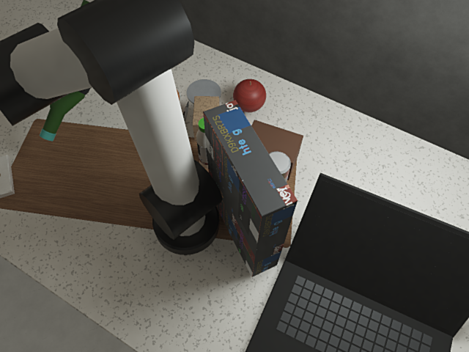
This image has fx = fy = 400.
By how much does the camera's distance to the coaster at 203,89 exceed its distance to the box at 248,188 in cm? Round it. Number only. 47
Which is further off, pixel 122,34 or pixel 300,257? pixel 300,257
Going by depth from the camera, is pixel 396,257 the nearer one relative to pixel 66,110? Yes
